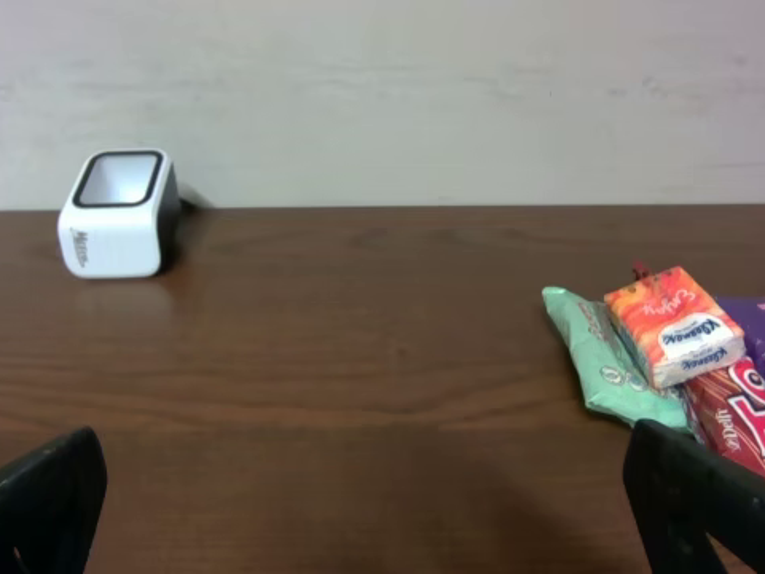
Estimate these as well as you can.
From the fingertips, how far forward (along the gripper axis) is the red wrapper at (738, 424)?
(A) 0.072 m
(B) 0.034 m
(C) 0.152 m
(C) 0.152 m
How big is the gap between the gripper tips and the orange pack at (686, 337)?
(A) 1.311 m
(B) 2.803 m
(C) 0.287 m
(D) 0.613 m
(C) 0.287 m
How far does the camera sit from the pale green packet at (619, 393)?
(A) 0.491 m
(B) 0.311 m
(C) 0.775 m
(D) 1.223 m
(B) 0.311 m
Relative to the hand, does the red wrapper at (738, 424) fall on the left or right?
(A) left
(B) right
(B) right
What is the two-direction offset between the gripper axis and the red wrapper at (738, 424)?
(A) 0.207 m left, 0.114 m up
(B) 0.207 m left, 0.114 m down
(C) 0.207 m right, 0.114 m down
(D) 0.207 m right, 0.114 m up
(C) 0.207 m right, 0.114 m down
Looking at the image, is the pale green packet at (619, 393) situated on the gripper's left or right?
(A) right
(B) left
(A) right
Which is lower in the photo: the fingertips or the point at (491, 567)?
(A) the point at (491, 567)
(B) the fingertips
(A) the point at (491, 567)
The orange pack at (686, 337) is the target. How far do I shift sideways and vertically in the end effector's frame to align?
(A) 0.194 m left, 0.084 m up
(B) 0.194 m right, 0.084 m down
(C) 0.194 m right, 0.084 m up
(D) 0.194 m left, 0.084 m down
(B) 0.194 m right, 0.084 m down
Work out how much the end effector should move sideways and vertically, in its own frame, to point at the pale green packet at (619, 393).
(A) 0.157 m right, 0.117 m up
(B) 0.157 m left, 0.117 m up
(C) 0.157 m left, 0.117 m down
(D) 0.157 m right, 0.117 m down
(D) 0.157 m right, 0.117 m down
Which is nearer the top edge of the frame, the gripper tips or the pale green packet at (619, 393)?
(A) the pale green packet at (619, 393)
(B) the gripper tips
(A) the pale green packet at (619, 393)
